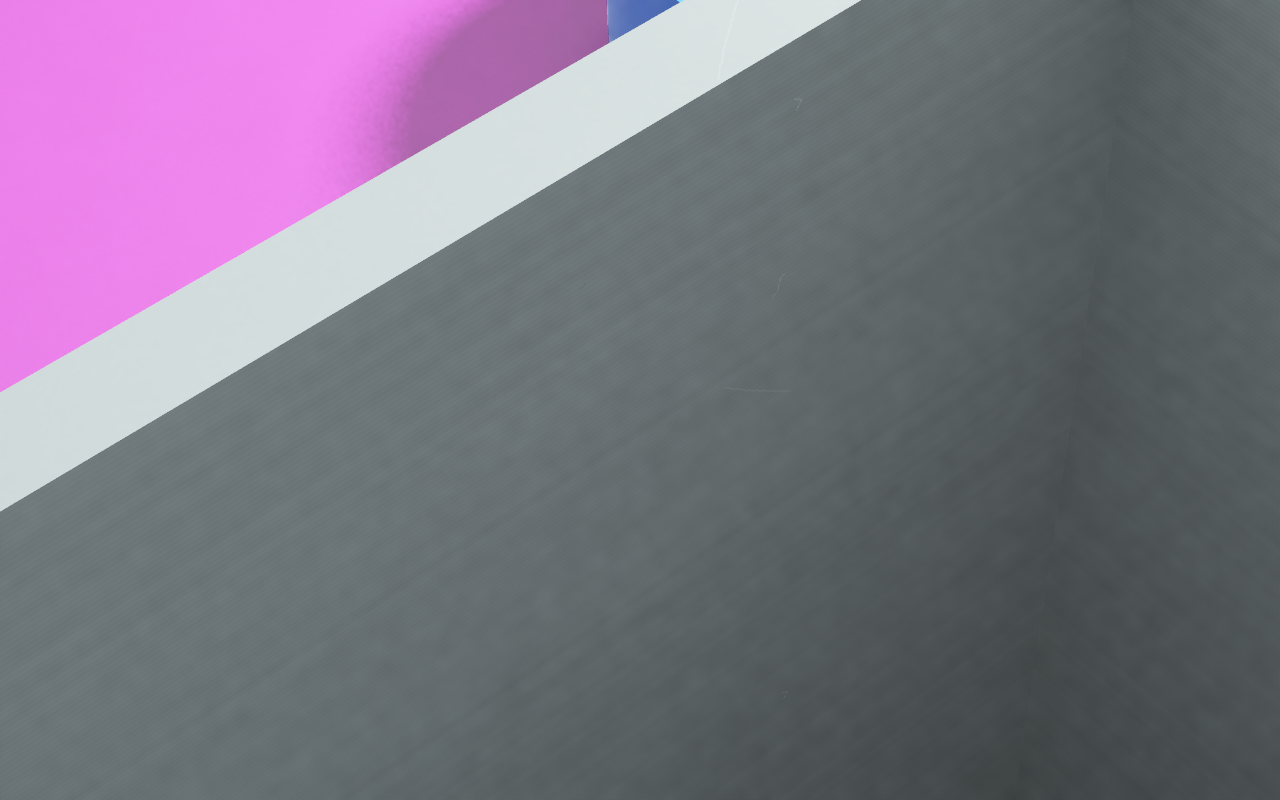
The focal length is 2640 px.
Operator: Which is nearest the camera out of the spot at pixel (771, 799) and the spot at pixel (651, 615)?
Robot: The spot at pixel (651, 615).
Operator: What's the camera depth reading for the spot at pixel (781, 701) (metres)?
Robot: 0.321 m.
Operator: What's the as-the-crow-flies distance from the spot at pixel (1049, 2) to the spot at pixel (651, 615) (metres)?
Robot: 0.078 m.
